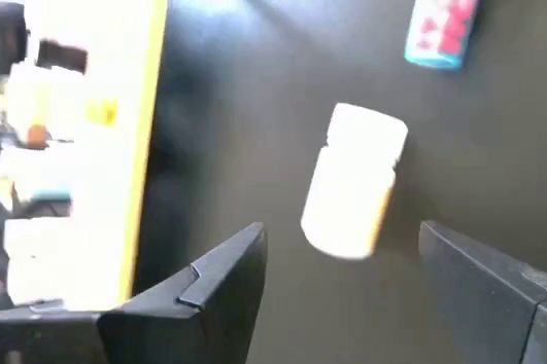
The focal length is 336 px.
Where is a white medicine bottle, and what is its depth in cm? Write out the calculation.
Location: (351, 180)
Edge pixels: (313, 171), (390, 194)
Apparent size = √((390 − 313)² + (194 − 171)²) = 80 px
Real size ≈ 3.7 cm
Distance = focal length × real size / apparent size = 336 × 3.7 / 80 = 15.5 cm
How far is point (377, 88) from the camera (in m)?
0.170
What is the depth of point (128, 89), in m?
0.292
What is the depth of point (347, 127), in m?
0.146
